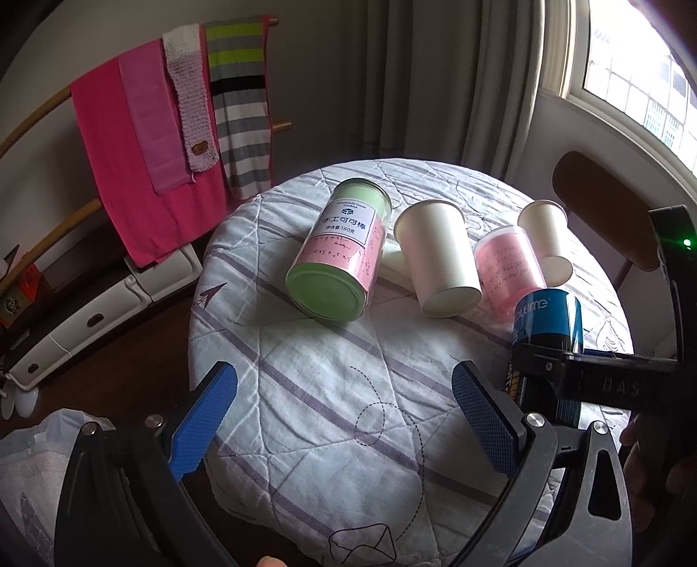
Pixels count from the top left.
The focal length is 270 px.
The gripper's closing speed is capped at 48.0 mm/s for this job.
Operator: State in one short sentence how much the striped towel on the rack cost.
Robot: The photo can't show what the striped towel cost.
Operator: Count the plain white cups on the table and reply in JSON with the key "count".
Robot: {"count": 2}
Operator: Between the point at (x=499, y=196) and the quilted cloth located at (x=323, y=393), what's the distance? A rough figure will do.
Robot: roughly 15 inches
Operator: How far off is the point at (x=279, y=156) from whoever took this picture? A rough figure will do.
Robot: roughly 46 inches
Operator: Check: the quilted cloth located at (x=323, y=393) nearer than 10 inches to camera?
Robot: yes
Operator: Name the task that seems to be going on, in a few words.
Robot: Handling containers on a table with grippers
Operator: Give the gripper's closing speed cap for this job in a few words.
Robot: 48.0 mm/s
